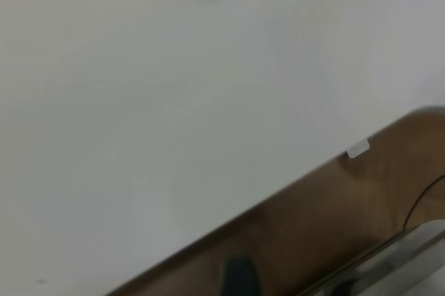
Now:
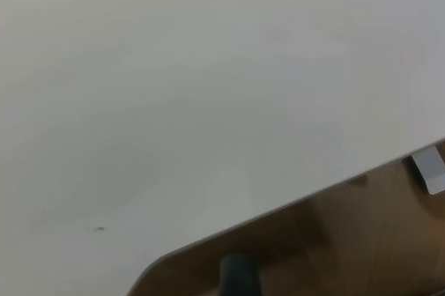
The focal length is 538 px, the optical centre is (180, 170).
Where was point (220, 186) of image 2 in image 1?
[149, 236]
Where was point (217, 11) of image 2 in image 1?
[128, 65]
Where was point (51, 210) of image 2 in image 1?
out of view
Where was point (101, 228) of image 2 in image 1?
[43, 292]
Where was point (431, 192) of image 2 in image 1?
[351, 158]
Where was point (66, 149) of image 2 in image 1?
[0, 220]
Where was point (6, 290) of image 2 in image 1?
out of view
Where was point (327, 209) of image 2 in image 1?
hidden
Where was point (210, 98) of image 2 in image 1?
[131, 152]
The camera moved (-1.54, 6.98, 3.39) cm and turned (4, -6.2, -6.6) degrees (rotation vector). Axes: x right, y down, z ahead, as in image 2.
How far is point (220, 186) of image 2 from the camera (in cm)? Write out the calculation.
Same point in image 1: (149, 236)
Lens distortion: small
Without the rotation = (149, 236) rotated by (-4, 6.2, 6.6) degrees = (198, 274)
Disparity in y = 274 - 186 = 88 px
Pixels from centre = 274 - 170 = 104 px
Depth = (focal length * move down - pixels from centre * move ahead) / disparity = (538 * 6.98 - 104 * 3.39) / 88 = (3755.24 - 352.56) / 88 = 3402.68 / 88 = 38.7 cm
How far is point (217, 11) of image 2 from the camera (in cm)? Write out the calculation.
Same point in image 1: (128, 65)
Lens distortion: small
Without the rotation = (128, 65) rotated by (-4, 6.2, 6.6) degrees = (197, 102)
Disparity in y = 102 - 11 = 91 px
Pixels from centre = 102 - 170 = -68 px
Depth = (focal length * move down - pixels from centre * move ahead) / disparity = (538 * 6.98 - (-68) * 3.39) / 91 = (3755.24 - (-230.52)) / 91 = 3985.76 / 91 = 43.8 cm
